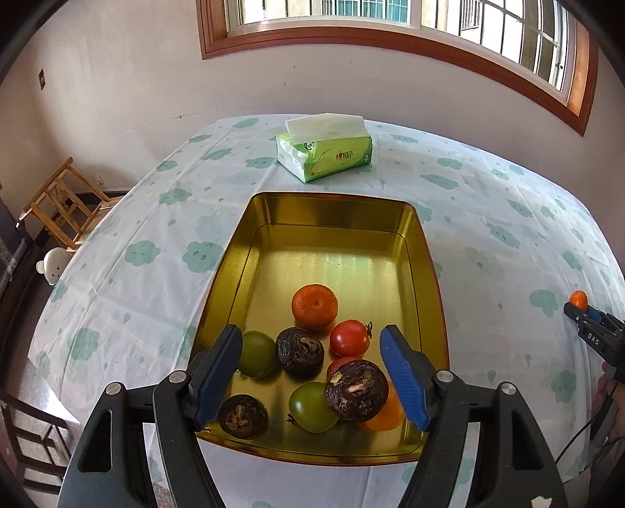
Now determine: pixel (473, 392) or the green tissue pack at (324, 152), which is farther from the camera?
green tissue pack at (324, 152)

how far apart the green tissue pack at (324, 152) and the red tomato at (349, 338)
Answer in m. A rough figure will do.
0.26

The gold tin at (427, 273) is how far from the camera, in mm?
191

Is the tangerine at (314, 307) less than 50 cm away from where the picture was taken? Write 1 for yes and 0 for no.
1

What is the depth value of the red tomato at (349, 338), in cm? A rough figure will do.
17

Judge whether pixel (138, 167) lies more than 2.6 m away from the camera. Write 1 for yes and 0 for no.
0

